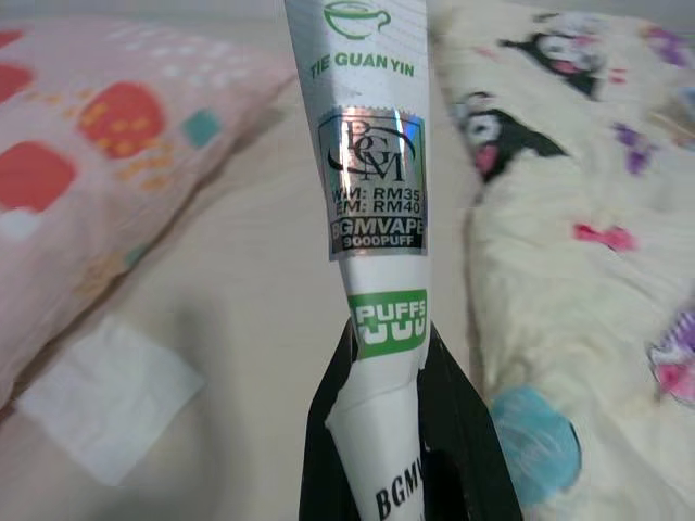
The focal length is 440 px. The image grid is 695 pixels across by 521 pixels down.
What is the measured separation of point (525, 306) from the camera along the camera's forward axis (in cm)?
42.5

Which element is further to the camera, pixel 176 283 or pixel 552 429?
pixel 176 283

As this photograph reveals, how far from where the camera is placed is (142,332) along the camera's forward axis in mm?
398

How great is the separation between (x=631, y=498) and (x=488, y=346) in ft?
0.517

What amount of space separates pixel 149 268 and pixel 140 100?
0.517 feet

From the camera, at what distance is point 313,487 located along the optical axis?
0.065 meters

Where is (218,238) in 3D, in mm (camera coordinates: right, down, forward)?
(-137, -20, 468)

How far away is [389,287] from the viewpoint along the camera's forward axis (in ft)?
0.228

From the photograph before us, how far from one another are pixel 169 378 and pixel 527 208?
1.413 ft

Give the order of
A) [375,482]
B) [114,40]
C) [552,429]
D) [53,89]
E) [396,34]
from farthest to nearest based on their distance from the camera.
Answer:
1. [114,40]
2. [53,89]
3. [552,429]
4. [396,34]
5. [375,482]

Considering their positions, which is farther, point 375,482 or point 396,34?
point 396,34

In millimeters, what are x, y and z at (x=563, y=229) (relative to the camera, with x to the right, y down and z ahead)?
(254, -33, 516)

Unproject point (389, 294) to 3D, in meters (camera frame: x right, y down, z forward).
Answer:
(0.007, 0.006, 0.069)

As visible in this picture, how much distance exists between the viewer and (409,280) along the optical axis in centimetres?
7.1

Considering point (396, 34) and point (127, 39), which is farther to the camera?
point (127, 39)

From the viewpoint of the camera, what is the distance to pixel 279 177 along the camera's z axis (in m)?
0.537

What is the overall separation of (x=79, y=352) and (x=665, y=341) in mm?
545

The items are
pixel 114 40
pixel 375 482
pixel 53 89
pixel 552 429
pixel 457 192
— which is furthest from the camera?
pixel 457 192

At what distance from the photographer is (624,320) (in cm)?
43.0

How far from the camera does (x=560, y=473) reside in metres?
0.294

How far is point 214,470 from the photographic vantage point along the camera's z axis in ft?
1.164

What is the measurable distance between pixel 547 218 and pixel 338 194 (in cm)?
51.2
